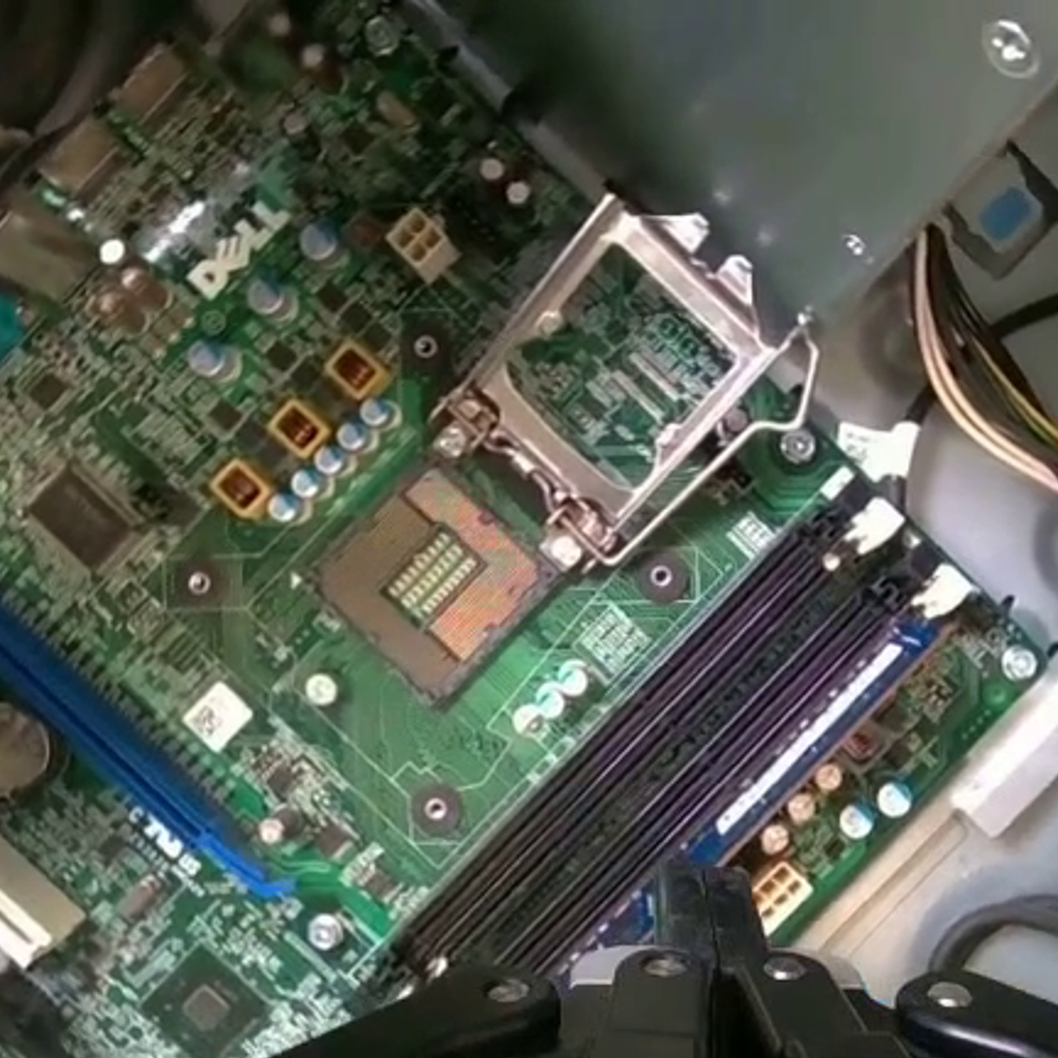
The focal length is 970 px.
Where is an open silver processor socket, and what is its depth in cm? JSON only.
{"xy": [451, 571], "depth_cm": 22.2}
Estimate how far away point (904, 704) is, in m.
0.226
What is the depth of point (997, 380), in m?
0.219
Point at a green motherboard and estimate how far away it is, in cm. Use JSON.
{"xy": [123, 525], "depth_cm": 21.8}
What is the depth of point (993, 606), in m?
0.224
